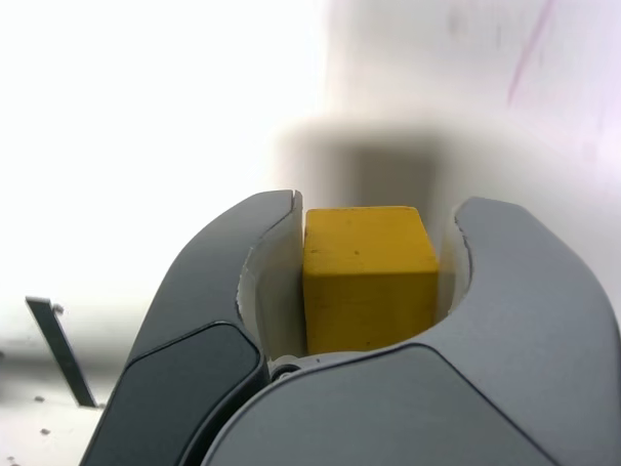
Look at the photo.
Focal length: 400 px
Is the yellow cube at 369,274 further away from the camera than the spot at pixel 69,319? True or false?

false

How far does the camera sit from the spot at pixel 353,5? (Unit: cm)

17.5

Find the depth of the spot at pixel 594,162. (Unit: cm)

20.9

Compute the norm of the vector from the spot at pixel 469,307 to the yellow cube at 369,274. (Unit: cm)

4.1

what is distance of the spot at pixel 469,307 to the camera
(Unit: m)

0.067

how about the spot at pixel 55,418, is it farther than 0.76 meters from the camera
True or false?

false

